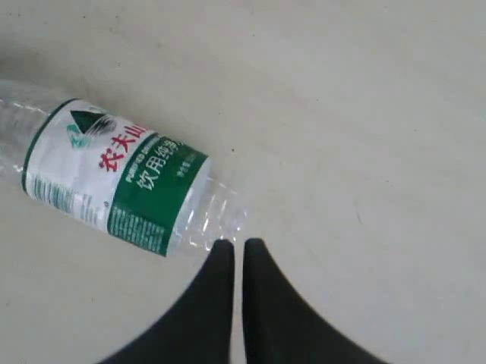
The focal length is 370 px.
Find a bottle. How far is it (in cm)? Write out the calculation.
Pixel: (132, 182)
Edges: (90, 225), (133, 124)
Apparent size = √((133 - 90)² + (225 - 124)²) = 110 px
Real size ≈ 6.9 cm
Distance from the camera = focal length × real size / apparent size = 370 × 6.9 / 110 = 23.2 cm
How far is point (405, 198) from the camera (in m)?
0.270
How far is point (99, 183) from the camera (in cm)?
22.3
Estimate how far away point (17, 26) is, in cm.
27.5
